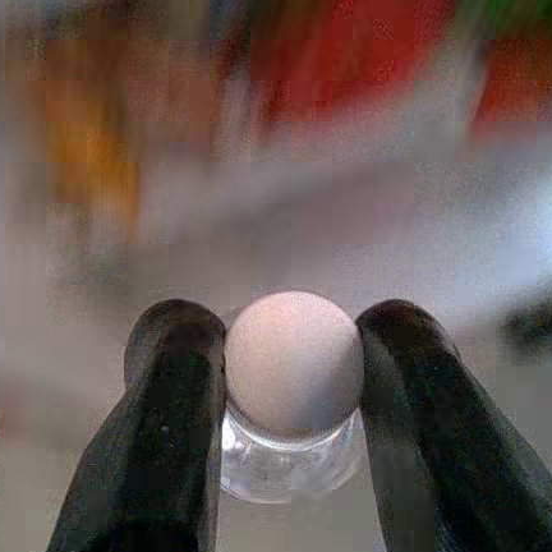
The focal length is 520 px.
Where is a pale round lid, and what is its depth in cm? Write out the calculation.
Pixel: (294, 359)
Edges: (293, 291), (293, 436)
Apparent span = 436 - 291 = 145 px
Actual span ≈ 2.7 cm
Distance = focal length · actual span / apparent span = 520 · 2.7 / 145 = 9.7 cm
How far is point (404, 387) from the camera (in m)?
0.072
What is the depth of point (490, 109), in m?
0.425
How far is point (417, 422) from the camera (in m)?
0.067
